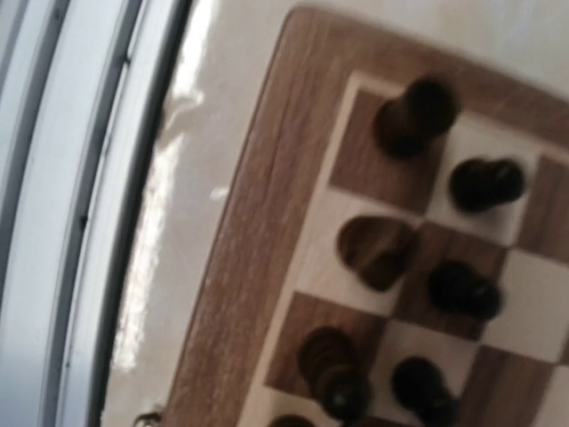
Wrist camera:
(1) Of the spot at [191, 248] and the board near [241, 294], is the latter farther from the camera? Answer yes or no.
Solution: No.
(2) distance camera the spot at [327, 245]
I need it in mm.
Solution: Seen from the camera, the spot at [327, 245] lies at a depth of 130 mm.
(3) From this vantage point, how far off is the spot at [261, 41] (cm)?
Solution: The spot at [261, 41] appears at a camera distance of 15.3 cm.
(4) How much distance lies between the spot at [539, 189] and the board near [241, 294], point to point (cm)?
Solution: The distance separating the spot at [539, 189] and the board near [241, 294] is roughly 9.6 cm.
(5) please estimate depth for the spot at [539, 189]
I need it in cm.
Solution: The spot at [539, 189] sits 12.8 cm from the camera.
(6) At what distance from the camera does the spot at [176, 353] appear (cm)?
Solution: The camera is separated from the spot at [176, 353] by 15.4 cm.
